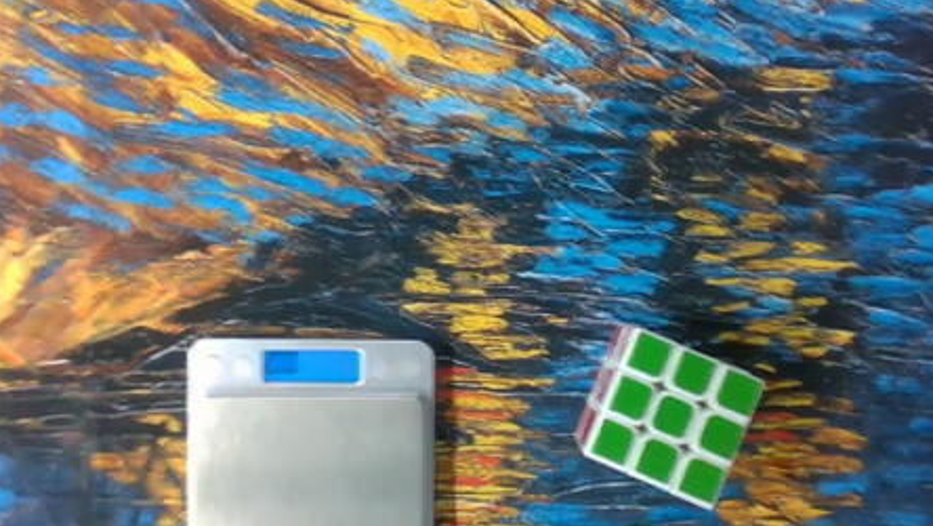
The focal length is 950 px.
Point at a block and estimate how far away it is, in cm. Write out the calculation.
Location: (671, 407)
Endpoints: (641, 477), (693, 351)
Span in the image = √((693 − 641)² + (477 − 351)²) = 136 px
Physical span ≈ 5.2 cm
Depth = focal length × physical span ÷ span in the image = 950 × 5.2 ÷ 136 = 36.3 cm
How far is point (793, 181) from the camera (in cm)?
39.6
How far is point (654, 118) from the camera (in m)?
0.390
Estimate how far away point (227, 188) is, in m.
0.364
